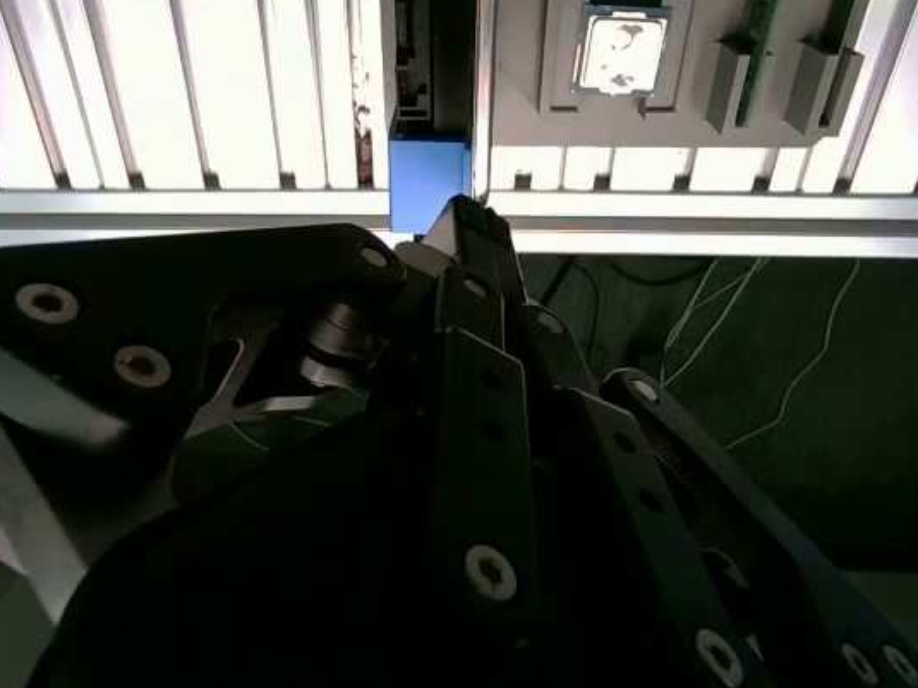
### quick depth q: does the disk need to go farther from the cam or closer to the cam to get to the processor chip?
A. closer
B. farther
B

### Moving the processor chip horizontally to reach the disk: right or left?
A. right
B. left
B

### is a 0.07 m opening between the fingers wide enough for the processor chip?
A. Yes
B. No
A

